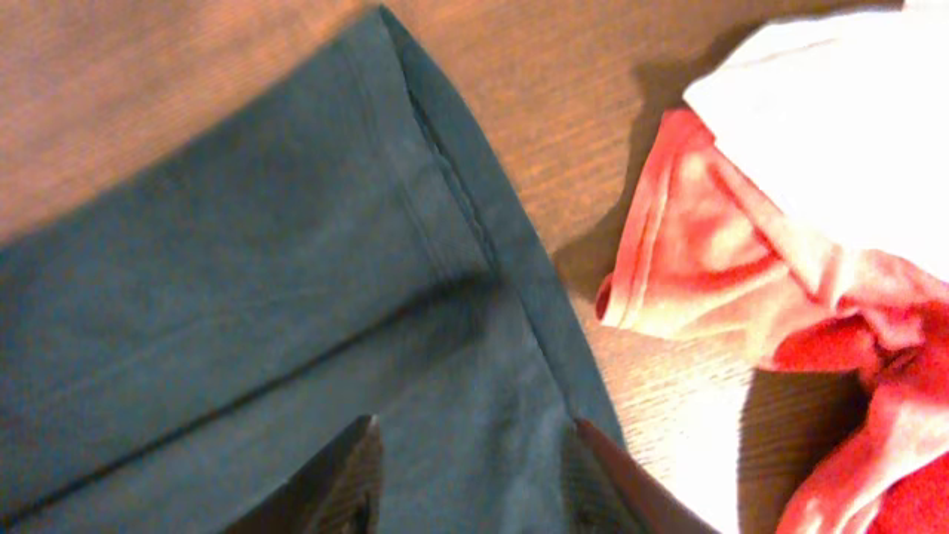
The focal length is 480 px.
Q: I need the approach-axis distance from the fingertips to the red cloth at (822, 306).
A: 4.6 inches.
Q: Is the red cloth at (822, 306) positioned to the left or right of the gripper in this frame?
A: Right.
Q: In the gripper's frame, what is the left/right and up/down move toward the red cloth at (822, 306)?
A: 6.2 inches right; 1.4 inches down.
